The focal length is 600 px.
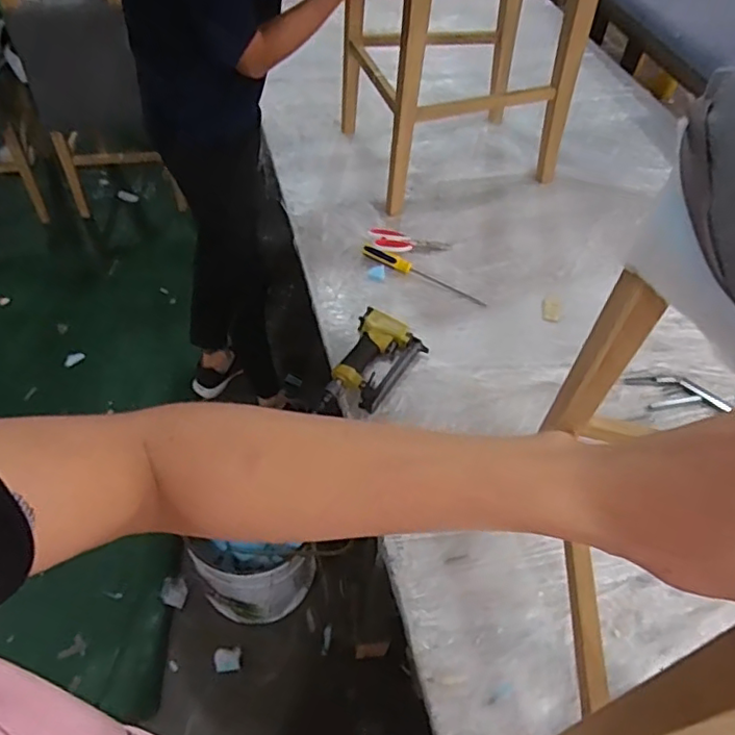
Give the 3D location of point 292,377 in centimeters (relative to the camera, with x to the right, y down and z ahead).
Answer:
(-23.2, 3.0, 185.7)

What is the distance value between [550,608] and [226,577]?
644mm

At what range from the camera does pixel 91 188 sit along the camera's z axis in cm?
227.2

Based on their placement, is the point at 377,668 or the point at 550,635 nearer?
the point at 550,635

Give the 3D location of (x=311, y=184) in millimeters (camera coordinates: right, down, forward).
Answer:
(-135, -443, 1466)

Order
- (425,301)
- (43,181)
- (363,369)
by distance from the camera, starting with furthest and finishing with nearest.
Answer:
1. (43,181)
2. (425,301)
3. (363,369)

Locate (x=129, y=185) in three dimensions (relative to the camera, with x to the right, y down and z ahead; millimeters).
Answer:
(-907, -693, 2306)

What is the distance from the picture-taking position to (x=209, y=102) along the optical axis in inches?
44.89

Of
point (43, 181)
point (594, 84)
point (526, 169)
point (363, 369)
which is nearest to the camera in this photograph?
point (363, 369)

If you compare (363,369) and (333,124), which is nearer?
(363,369)

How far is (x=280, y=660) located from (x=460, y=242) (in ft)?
3.324

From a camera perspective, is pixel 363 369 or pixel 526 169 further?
pixel 526 169

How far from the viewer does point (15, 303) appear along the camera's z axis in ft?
6.453

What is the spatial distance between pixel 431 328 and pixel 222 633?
81.1 centimetres

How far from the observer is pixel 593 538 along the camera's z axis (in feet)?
0.812

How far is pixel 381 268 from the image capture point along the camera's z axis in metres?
1.279

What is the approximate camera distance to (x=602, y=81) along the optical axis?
1.924m

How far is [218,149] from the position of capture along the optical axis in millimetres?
1228

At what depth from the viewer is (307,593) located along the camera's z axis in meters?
1.423

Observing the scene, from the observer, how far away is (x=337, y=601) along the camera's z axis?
1.389 m

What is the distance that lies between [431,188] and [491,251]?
10.08 inches

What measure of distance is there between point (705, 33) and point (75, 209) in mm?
2272

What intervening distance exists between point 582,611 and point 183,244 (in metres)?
1.811
